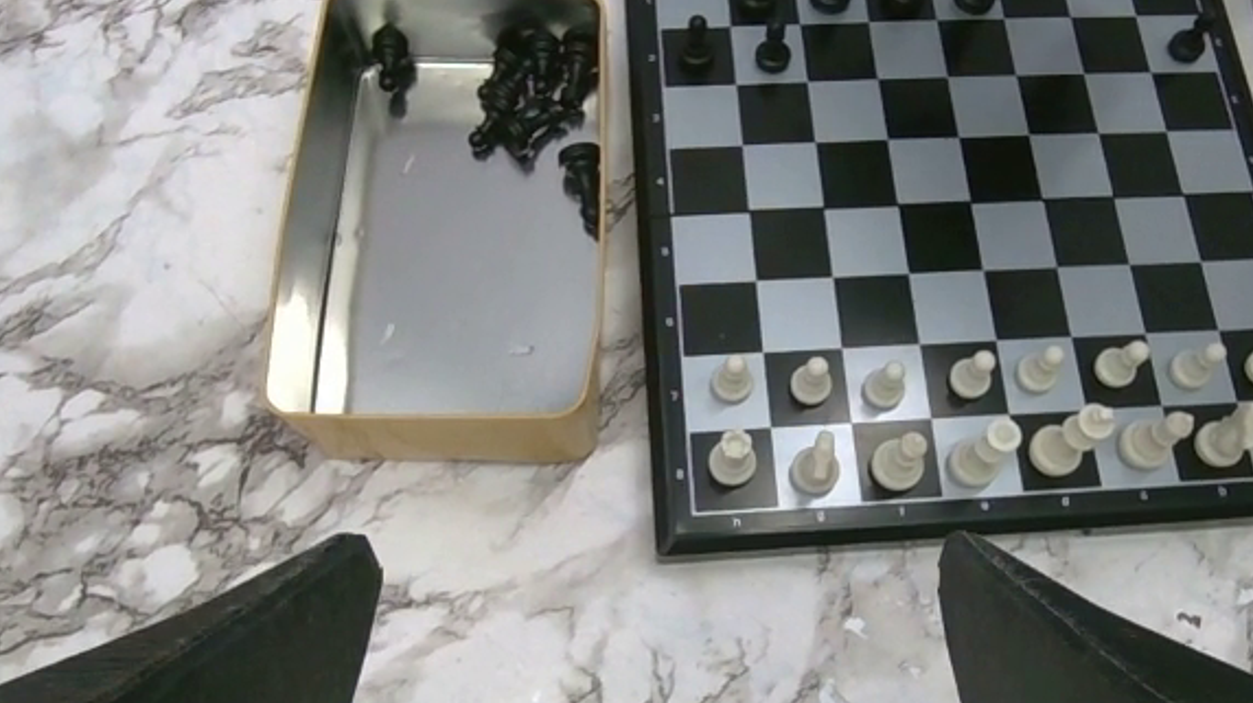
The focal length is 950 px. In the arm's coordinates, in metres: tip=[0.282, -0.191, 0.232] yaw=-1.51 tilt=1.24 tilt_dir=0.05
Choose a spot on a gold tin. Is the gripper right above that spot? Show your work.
Gold tin: pixel (441, 228)
Where the gripper would land: (665, 698)
Error right in the image ≈ -0.096 m
Error up in the image ≈ 0.194 m
Image right, in the arm's axes = (cos(yaw), sin(yaw)) = (cos(-1.51), sin(-1.51)) = (0.061, -0.998)
Image up, in the arm's axes = (-sin(yaw), cos(yaw)) = (0.998, 0.061)
Move = error right * image right + error up * image up = -0.096 * (0.061, -0.998) + 0.194 * (0.998, 0.061) = (0.188, 0.108) m
Goal = tip + move = (0.282, -0.191) + (0.188, 0.108) = (0.470, -0.083) m
Length of the move = sqrt(0.188^2 + 0.108^2) = 0.217 m
Lined up (within 0.02 m)? 0.217 >= 0.02, so no
